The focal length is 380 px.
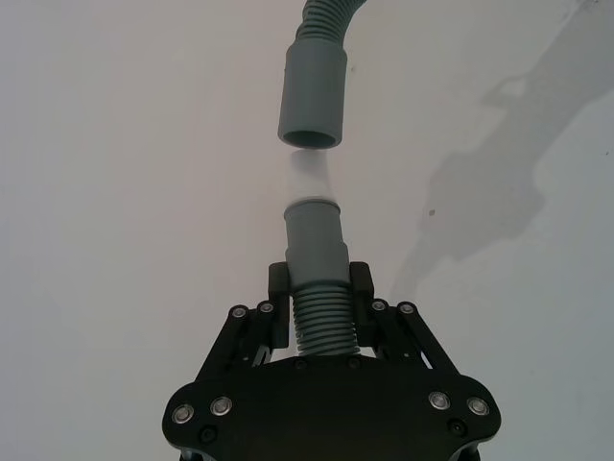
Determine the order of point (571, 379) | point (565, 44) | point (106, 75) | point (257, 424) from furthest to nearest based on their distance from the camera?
point (106, 75), point (565, 44), point (571, 379), point (257, 424)

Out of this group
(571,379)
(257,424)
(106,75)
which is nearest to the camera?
(257,424)

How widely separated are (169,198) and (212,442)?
0.336 meters

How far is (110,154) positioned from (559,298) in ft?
1.288

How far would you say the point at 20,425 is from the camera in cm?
28.3

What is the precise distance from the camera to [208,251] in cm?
40.6

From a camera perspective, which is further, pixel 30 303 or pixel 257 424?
pixel 30 303

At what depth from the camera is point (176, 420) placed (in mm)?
99

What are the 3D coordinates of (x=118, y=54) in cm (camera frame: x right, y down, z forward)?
(-21.4, -20.2, 42.6)

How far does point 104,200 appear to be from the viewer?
1.157 ft

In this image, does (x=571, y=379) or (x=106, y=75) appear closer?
(x=571, y=379)

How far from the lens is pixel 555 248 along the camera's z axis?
233 mm

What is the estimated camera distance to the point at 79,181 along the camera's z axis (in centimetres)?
34.9

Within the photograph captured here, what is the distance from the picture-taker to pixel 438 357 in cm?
12.4

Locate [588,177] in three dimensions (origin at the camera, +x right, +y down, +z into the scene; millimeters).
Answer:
(179, -35, 237)

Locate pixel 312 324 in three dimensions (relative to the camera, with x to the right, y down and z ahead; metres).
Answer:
(0.002, 0.037, 0.151)

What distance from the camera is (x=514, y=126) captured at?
29.3cm

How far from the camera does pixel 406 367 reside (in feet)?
0.365

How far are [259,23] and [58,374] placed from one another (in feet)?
1.428

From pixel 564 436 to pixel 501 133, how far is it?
214 millimetres

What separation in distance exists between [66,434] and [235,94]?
37.6cm

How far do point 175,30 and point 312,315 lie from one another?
1.435 feet

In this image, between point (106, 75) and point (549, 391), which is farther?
point (106, 75)
